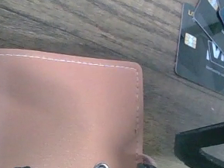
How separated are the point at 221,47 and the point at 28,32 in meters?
0.147

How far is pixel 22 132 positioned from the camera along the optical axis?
0.396ft

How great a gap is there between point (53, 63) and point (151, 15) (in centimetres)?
9.0

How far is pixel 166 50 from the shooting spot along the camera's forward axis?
20.0 centimetres

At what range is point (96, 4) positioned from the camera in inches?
6.78

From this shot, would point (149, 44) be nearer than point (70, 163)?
No

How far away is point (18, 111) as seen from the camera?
0.396 feet

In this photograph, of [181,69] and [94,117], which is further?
[181,69]

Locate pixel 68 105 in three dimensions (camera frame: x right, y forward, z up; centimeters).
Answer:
(-1.9, 13.2, -0.9)

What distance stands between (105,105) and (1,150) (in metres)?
0.050

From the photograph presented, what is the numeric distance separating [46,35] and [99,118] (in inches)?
2.00

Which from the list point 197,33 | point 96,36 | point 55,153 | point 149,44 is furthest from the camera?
point 197,33

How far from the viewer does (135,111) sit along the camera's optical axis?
15.1 cm

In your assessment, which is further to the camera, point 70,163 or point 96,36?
point 96,36

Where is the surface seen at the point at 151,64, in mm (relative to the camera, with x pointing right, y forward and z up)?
(24, 191, 12)

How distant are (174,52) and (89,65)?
0.273 ft

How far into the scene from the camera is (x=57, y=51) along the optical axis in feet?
0.507

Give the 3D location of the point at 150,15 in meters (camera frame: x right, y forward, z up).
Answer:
(0.024, 0.196, 0.044)

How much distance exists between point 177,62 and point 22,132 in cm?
12.0

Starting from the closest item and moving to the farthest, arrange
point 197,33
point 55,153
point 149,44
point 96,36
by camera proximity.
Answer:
point 55,153, point 96,36, point 149,44, point 197,33

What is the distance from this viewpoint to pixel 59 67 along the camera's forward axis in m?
0.132

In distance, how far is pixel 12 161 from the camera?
4.63 inches

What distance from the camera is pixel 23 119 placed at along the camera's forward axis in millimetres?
121
